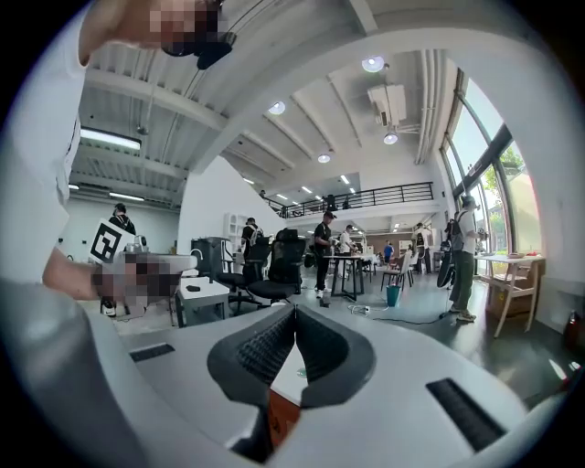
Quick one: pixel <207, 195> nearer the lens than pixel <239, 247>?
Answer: yep
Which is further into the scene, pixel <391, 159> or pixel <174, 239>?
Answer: pixel <391, 159>
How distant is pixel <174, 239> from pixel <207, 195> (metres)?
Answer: 3.12 metres
